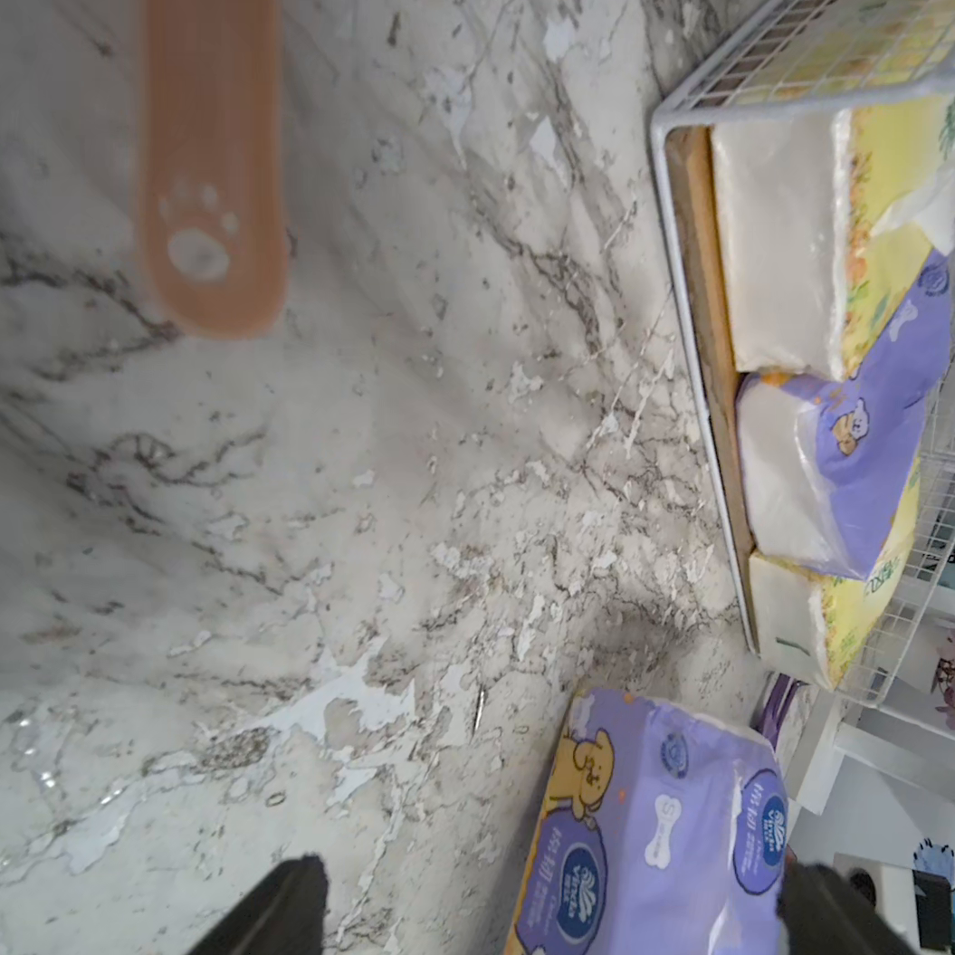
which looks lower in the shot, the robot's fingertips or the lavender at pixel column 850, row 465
the robot's fingertips
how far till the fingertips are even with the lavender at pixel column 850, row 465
18.4 cm
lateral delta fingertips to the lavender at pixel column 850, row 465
right 12.7 cm
